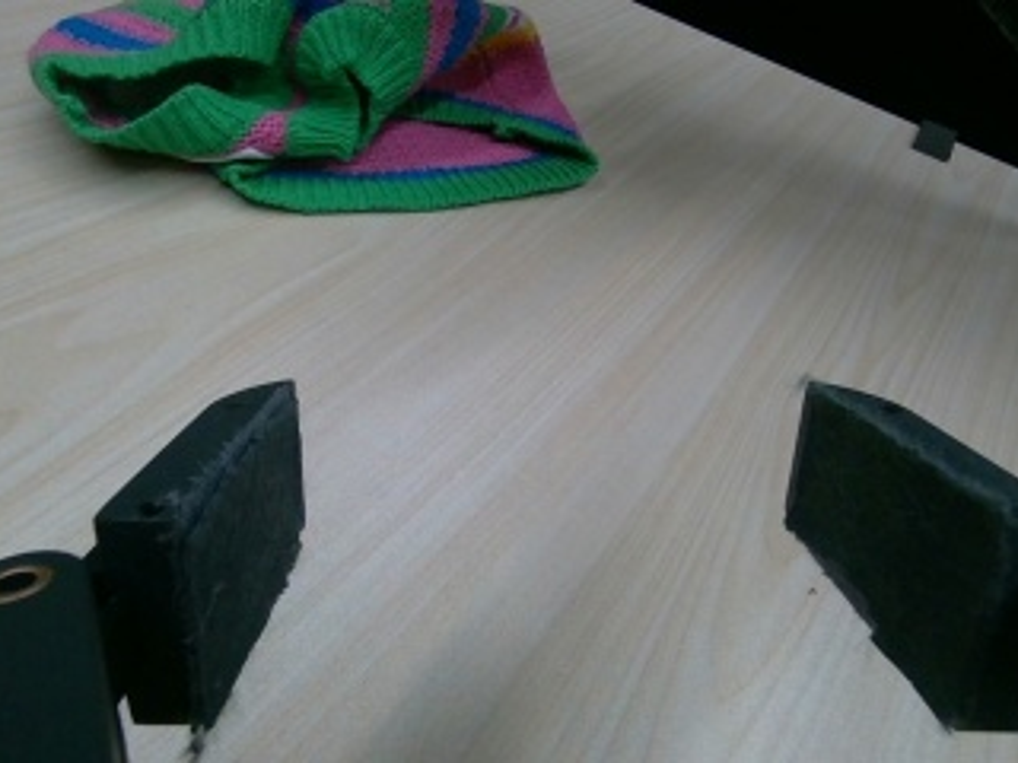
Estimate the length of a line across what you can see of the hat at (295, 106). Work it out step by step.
Real span ≈ 20.0 cm
Endpoints: (55, 106), (561, 106)
Apparent span = 561 − 55 = 506 px
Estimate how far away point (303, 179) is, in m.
0.247
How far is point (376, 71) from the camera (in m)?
0.241
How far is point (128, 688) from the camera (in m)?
0.068
